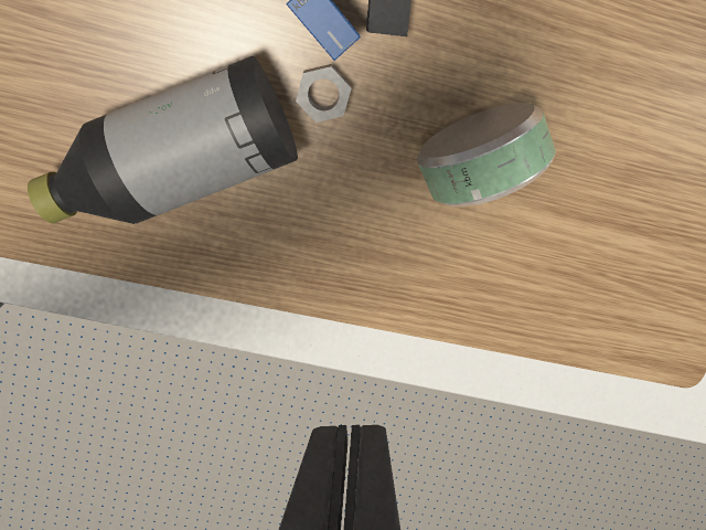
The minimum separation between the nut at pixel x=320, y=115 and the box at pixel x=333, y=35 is 0.3 inches.
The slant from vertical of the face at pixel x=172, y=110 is 46 degrees.
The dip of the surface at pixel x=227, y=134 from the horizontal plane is 2 degrees.
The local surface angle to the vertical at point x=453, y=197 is 43 degrees.
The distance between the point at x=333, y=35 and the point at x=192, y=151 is 4.1 inches.
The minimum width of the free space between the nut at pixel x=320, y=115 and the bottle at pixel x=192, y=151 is 0.5 inches.
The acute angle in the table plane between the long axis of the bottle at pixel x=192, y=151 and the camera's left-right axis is 22 degrees.
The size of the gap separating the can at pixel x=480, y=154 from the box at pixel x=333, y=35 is 3.1 inches.
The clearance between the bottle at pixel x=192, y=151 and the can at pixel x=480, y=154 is 3.0 inches.
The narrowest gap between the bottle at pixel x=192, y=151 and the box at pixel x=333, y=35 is 1.5 inches.
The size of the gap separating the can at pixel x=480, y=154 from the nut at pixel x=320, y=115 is 2.2 inches.
